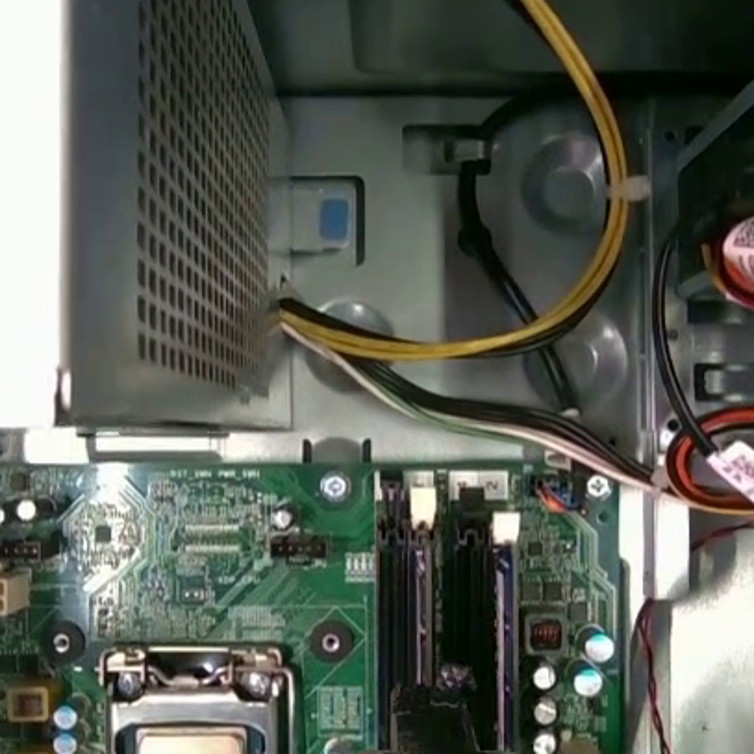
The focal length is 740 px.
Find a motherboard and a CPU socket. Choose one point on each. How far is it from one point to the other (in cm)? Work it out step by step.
Motherboard: pixel (41, 651), depth ≈ 20.5 cm
CPU socket: pixel (197, 714), depth ≈ 19.9 cm
Gap in the image plane ≈ 4.8 cm
Depth gap = 20.5 - 19.9 = 0.6 cm
Total distance = √(gap in the image plane² + depth gap²) = √(4.8² + 0.6²) = 4.8 cm
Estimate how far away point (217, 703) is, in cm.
19.9
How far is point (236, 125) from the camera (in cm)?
13.8
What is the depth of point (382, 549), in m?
0.202
